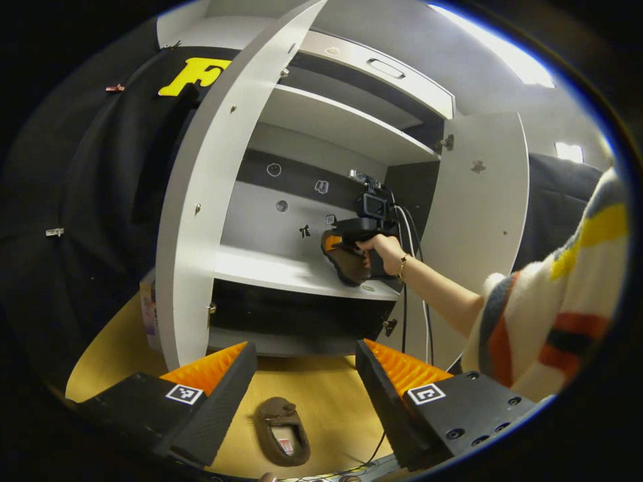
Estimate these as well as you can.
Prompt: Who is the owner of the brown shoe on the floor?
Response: The photo does not show who owns the brown shoe, so this cannot be determined.

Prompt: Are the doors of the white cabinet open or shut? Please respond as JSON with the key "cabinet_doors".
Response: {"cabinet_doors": "open"}

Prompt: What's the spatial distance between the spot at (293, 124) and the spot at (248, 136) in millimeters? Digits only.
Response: 302

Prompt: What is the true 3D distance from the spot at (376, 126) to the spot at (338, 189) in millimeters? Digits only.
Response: 285

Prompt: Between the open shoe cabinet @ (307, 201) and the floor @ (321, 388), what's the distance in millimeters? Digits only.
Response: 636

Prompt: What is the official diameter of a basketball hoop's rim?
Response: The rim of a regulation basketball hoop has an inner diameter of about 45 centimetres (18 inches).

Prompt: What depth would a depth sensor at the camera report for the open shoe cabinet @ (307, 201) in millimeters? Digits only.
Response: 667

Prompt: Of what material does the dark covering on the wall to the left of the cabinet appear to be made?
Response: Black fabric

